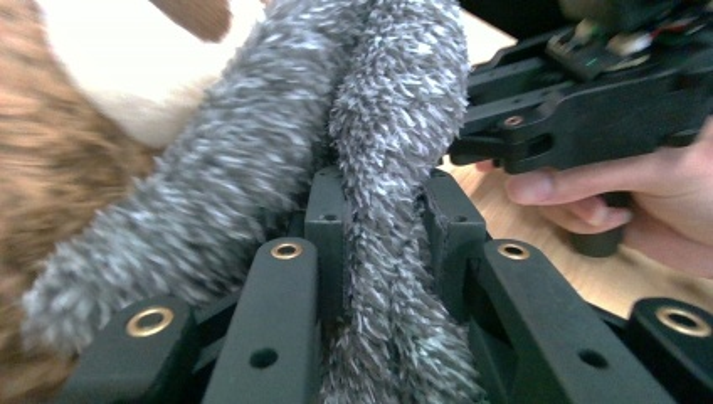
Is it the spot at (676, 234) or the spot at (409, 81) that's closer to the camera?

spot at (409, 81)

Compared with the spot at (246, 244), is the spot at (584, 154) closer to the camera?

No.

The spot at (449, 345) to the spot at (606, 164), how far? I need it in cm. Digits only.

11.0

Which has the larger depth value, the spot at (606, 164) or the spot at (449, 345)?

spot at (606, 164)

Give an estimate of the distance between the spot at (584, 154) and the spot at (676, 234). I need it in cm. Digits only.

7.2

